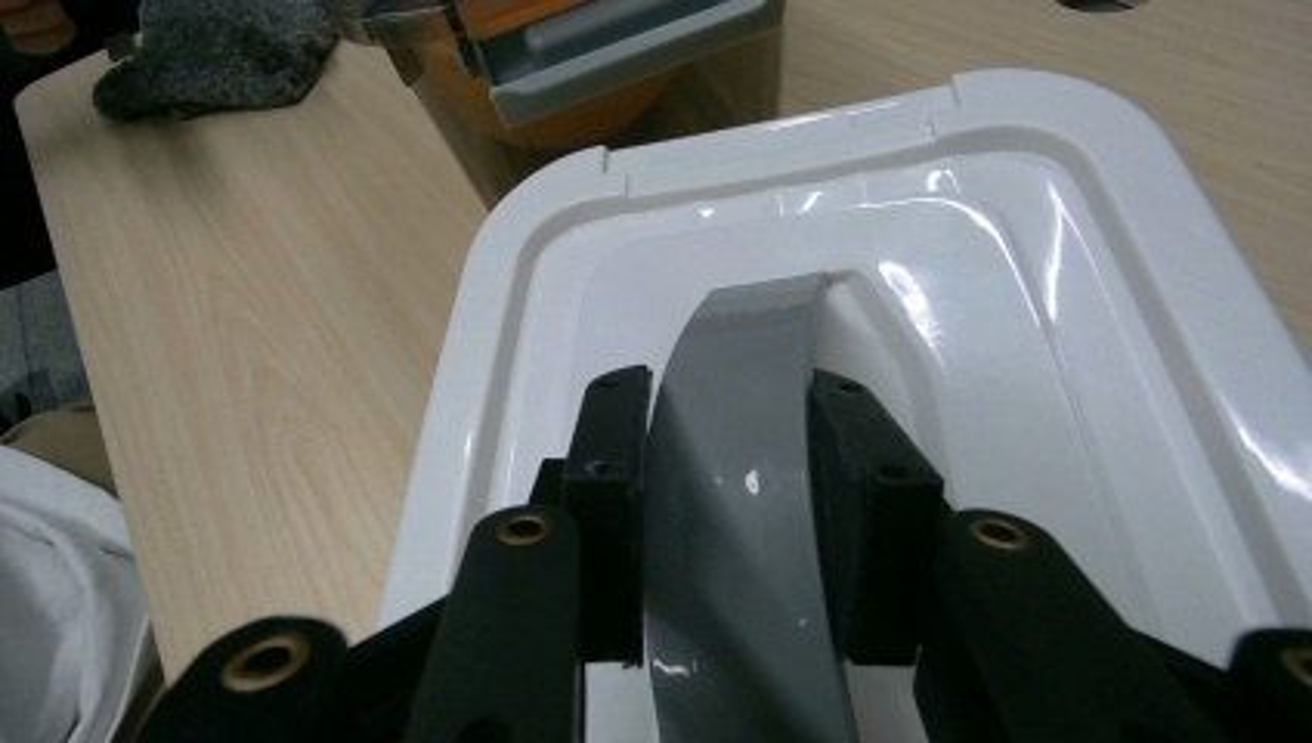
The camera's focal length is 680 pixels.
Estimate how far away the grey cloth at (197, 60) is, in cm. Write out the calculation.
Real size ≈ 12.5 cm
Opposite edges: (128, 60), (323, 60)
Apparent size = 323 - 128 = 195 px
Depth = focal length × real size / apparent size = 680 × 12.5 / 195 = 43.6 cm
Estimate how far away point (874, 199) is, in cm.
16.4
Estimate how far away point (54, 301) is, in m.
1.50
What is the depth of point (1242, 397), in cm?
9.3
